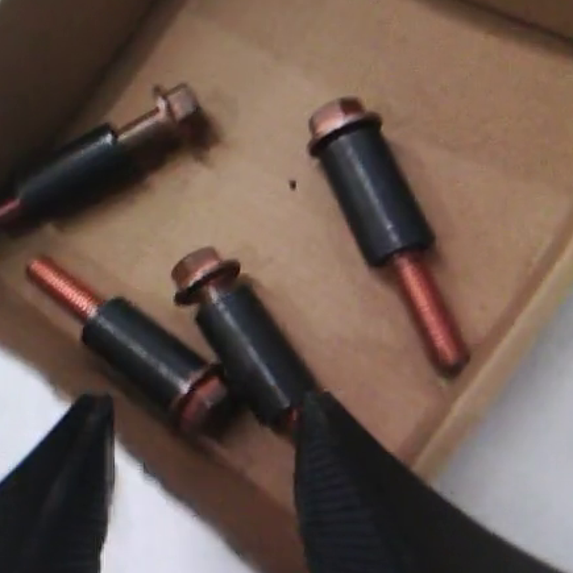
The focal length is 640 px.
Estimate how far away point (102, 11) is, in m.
0.188
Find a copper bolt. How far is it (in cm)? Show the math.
Location: (436, 323)
Edges: (404, 252), (458, 372)
Span in pixels = sqrt((458 - 404)^2 + (372 - 252)^2) = 132 px
Physical span: about 3.1 cm
Depth = focal length * physical span / span in pixels = 640 * 3.1 / 132 = 15.0 cm
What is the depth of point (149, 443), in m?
0.148
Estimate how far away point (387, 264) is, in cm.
15.9
